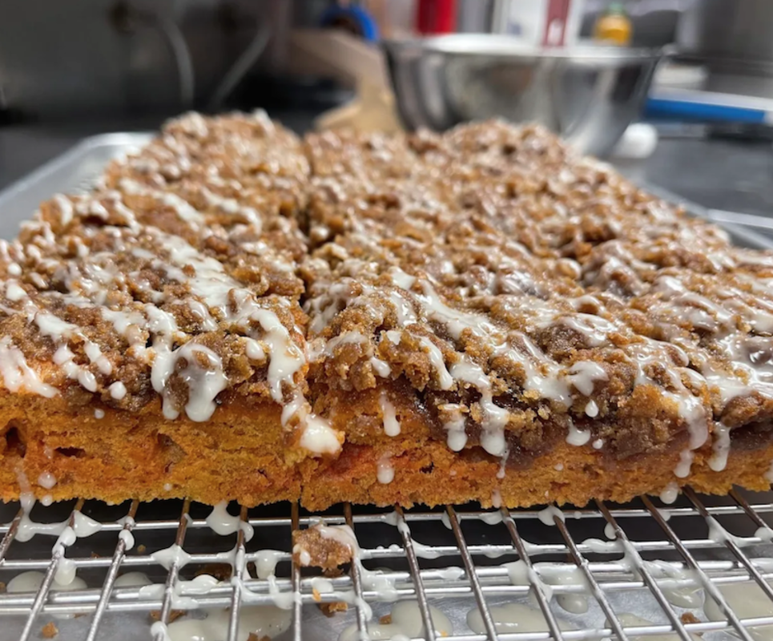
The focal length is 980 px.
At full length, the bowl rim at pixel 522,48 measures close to 30.2 cm.
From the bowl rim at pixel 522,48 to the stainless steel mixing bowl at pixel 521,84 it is 7.7 cm.
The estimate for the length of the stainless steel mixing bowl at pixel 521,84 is 27.3 cm.
